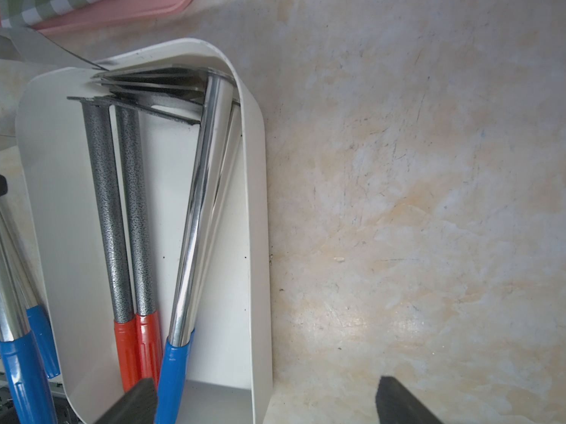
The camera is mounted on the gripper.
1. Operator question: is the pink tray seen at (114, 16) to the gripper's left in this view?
yes
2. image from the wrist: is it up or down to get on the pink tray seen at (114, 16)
Go up.
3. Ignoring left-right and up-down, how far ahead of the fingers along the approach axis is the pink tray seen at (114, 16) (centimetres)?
Looks like 29.9cm.
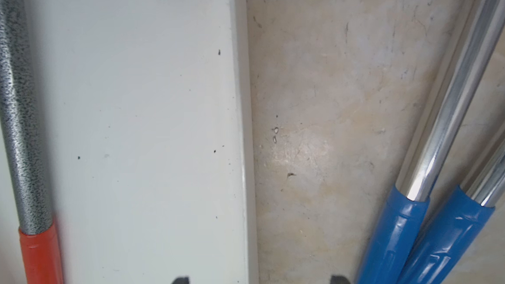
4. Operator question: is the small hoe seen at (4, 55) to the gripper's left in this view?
yes
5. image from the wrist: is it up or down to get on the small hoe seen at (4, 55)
Go up.
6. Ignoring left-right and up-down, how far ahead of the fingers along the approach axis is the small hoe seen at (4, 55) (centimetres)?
Looks like 10.5cm.
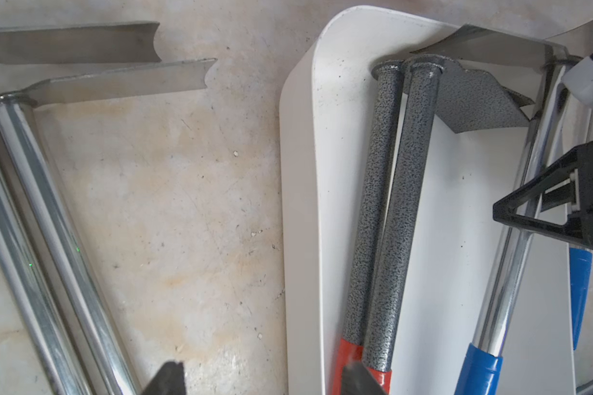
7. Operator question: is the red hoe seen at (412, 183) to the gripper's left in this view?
no
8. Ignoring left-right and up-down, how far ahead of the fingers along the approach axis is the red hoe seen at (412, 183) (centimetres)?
Looks like 16.1cm.
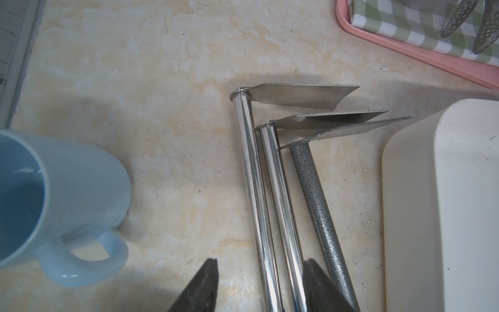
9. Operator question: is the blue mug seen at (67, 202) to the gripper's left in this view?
yes
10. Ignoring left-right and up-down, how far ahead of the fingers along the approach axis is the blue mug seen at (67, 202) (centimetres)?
Looks like 3.7cm.
